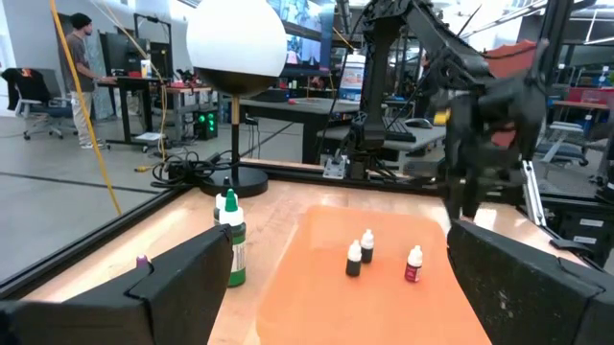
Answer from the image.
**Question:** If the gripper stays where it is, which is farther from its fingertips, the tiny bottle at pixel column 352, row 268 or the green bottle at pixel column 231, row 215?
**Answer:** the tiny bottle

**Question:** Approaching the orange tray at pixel column 324, row 307: gripper down or up in the image?
**Answer:** down

**Question:** which way does the orange tray at pixel column 324, row 307 need to move to get to the green bottle at pixel column 231, row 215? left or right?
**Answer:** left

